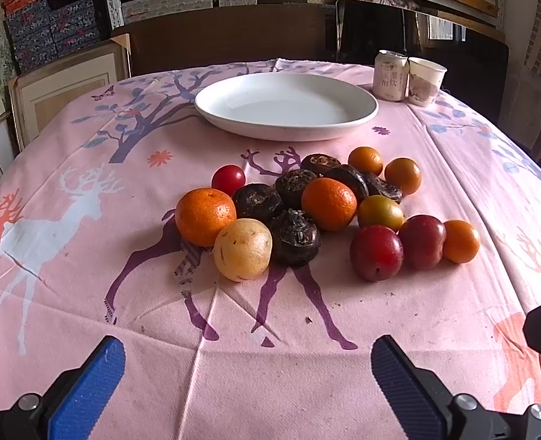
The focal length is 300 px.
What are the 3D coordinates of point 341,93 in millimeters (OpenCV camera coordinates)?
(117, -209, 455)

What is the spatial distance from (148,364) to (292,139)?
0.26 m

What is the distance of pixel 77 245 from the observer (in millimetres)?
233

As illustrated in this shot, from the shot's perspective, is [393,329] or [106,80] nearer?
[393,329]

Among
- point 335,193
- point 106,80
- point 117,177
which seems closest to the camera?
point 335,193

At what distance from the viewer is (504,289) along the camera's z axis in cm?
19.4

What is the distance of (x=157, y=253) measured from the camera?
8.95 inches

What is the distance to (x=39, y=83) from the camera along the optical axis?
0.96m

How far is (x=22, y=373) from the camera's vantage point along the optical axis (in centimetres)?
13.8

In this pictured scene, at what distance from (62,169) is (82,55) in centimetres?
104.3

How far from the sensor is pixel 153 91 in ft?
1.75

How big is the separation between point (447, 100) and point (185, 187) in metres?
0.55

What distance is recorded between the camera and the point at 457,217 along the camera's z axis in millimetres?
262

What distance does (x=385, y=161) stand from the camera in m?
0.33

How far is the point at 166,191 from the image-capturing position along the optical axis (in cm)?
28.7

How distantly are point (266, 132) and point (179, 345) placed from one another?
0.23m

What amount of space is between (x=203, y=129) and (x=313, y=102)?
184 mm

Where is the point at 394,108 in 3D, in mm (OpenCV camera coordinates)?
(218, -199, 471)

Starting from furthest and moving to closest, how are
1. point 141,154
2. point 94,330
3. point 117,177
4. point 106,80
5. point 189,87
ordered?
point 106,80 → point 189,87 → point 141,154 → point 117,177 → point 94,330

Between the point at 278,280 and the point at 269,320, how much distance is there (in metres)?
0.03

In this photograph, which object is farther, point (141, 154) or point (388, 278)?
point (141, 154)

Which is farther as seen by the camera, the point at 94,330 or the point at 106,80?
the point at 106,80

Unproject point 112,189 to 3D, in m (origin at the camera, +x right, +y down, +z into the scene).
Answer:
(-0.170, -0.037, 0.295)
